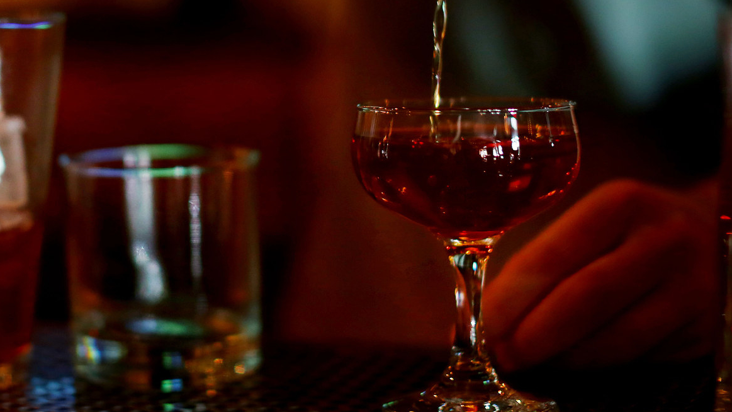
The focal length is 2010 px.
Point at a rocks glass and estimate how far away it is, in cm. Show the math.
Location: (165, 266)
Endpoints: (157, 146), (170, 389)
Apparent span = √((170 − 157)² + (389 − 146)²) = 243 px
True span ≈ 9.9 cm
Distance from the camera = focal length × true span / apparent span = 2010 × 9.9 / 243 = 81.9 cm
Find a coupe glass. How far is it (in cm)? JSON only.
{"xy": [467, 214], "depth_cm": 76.0}
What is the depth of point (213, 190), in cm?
82.0
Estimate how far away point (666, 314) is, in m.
0.807
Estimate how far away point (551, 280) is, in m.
0.818
